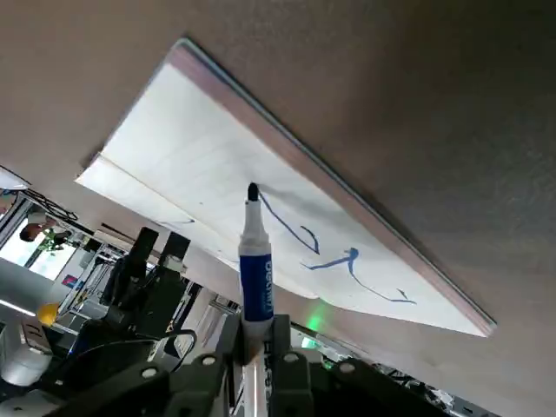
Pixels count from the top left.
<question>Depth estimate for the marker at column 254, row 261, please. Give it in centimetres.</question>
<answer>13.2</answer>
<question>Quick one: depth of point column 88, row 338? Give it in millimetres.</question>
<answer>318</answer>
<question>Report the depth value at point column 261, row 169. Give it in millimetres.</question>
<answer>128</answer>
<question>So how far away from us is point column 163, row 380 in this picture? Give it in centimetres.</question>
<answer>10.4</answer>
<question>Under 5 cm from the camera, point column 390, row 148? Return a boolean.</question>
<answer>False</answer>
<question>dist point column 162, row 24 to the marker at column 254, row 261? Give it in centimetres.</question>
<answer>8.5</answer>
